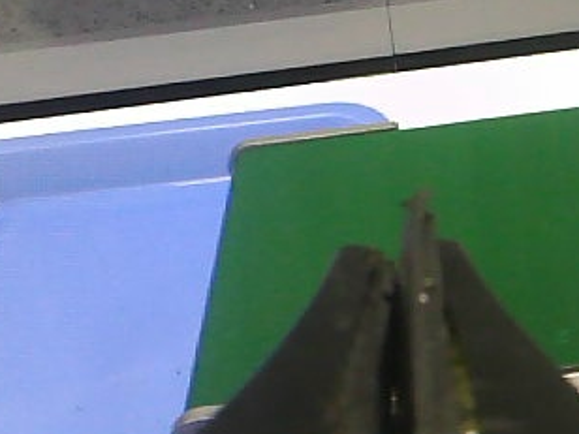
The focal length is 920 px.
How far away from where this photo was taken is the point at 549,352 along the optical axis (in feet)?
1.01

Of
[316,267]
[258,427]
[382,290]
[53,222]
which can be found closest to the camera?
[258,427]

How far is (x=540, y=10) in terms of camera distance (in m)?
0.57

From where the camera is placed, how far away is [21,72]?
62.0 cm

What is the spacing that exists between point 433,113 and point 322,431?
488 mm

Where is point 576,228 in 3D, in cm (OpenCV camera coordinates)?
(11.0, 0.5, 35.0)

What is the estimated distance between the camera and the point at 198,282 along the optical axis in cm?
47.2

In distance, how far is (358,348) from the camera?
0.302ft

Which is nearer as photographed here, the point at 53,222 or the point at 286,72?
the point at 53,222

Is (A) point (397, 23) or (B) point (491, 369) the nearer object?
(B) point (491, 369)

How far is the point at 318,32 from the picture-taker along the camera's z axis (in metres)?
0.59

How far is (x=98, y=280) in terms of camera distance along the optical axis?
0.49 m

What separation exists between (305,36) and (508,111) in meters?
0.14

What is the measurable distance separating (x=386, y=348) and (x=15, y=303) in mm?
410

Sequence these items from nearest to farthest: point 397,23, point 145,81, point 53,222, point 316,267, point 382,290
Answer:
1. point 382,290
2. point 316,267
3. point 53,222
4. point 397,23
5. point 145,81

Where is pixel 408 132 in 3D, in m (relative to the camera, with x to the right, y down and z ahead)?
(0.055, -0.038, 0.421)

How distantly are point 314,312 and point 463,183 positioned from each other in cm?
29.5

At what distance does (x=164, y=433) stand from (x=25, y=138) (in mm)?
224

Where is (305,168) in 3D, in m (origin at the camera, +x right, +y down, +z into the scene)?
(0.007, -0.022, 0.415)

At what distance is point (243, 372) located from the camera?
0.33 meters

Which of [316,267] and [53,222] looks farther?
[53,222]

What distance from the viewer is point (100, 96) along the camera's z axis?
63.1 cm

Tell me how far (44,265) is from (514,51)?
314mm
